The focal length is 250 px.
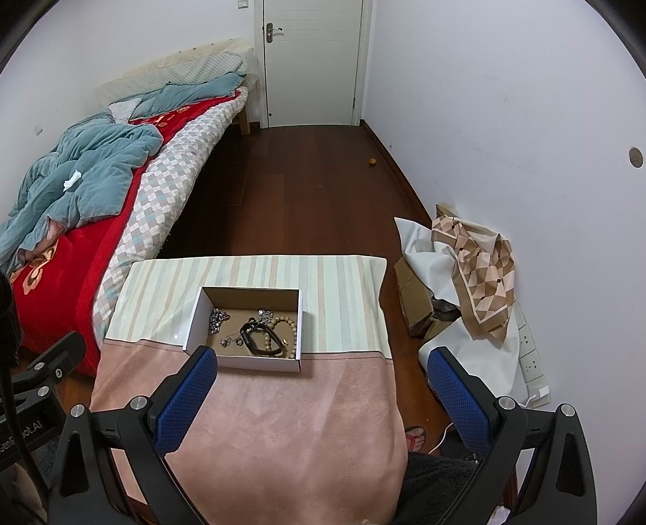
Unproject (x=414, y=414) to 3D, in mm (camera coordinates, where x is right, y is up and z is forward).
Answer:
(312, -507, 707)

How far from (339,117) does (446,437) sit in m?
2.503

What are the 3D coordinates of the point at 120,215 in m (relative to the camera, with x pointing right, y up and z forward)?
(-0.593, 0.147, 0.564)

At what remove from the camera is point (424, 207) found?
1297 mm

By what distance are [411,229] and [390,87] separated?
3.891 feet

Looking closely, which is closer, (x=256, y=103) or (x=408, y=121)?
(x=408, y=121)

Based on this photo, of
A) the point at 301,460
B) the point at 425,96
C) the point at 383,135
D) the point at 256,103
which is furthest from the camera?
the point at 256,103

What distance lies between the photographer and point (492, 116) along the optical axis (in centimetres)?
63.3

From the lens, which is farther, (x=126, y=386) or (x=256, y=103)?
(x=256, y=103)

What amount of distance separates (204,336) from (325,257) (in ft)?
0.977

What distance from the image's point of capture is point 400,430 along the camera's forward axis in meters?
0.345

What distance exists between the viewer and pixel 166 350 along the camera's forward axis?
1.281 feet

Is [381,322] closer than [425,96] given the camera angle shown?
Yes

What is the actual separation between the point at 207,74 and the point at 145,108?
0.565m

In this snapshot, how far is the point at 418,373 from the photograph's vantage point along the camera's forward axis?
0.805 metres

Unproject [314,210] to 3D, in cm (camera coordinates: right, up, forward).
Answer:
(-4.6, 28.3, 135.4)

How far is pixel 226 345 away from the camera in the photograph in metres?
0.410

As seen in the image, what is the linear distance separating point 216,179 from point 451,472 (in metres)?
1.820

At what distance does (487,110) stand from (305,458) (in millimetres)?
1099

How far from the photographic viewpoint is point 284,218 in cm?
130.6

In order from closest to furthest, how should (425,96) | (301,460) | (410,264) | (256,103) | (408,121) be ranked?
(301,460) → (410,264) → (425,96) → (408,121) → (256,103)

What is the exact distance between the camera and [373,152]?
6.092 ft

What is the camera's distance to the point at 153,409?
0.059m
